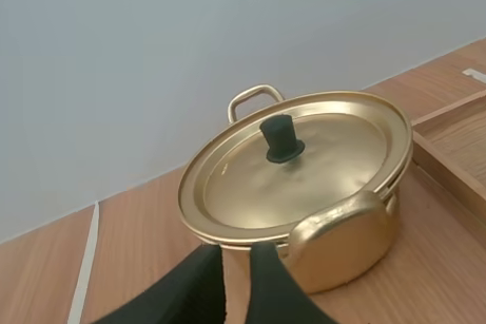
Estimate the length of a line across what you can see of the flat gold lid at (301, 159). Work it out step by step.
Actual size ≈ 16.6 cm
Edge pixels: (183, 217), (401, 112)
Apparent size = sqrt((401 - 183)^2 + (217 - 112)^2) = 242 px
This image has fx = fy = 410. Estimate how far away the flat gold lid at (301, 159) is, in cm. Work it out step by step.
Depth = focal length * actual size / apparent size = 410 * 16.6 / 242 = 28.1 cm
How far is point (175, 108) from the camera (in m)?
0.462
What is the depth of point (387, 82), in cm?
50.3
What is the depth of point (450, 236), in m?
0.282
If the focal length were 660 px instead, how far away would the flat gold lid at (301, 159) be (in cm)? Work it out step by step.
Depth = focal length * actual size / apparent size = 660 * 16.6 / 242 = 45.3 cm
